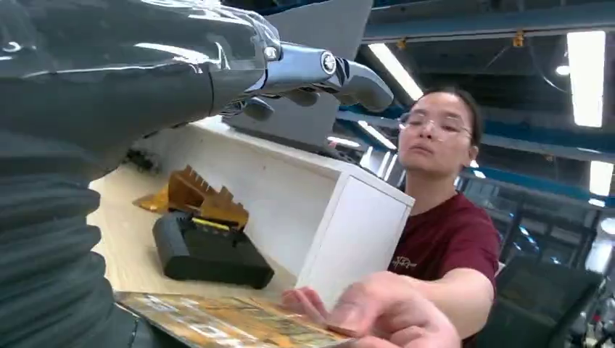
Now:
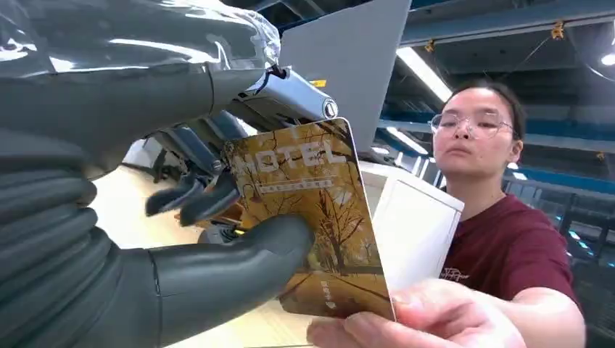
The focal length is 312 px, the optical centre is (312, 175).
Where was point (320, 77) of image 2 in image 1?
hidden
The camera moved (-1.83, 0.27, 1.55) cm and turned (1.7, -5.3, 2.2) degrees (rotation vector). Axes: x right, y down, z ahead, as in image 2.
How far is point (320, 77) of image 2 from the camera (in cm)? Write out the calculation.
In image 1: hidden, so can't triangulate
Depth by eye ≈ 56.2 cm
